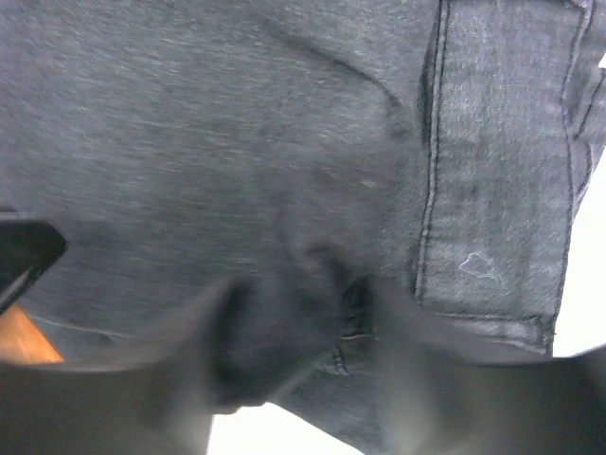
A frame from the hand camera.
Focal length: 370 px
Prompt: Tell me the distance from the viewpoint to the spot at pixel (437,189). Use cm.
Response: 14.3

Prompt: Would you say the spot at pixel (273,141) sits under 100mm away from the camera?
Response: no

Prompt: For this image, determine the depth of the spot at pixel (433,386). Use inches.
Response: 3.3

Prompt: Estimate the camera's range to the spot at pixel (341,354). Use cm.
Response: 14.3

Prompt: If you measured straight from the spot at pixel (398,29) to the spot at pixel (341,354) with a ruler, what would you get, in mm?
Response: 123

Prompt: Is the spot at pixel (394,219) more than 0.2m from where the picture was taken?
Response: no

